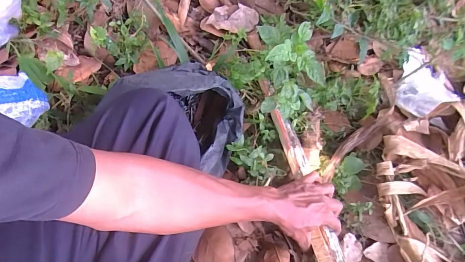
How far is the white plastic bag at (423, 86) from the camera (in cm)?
67.9
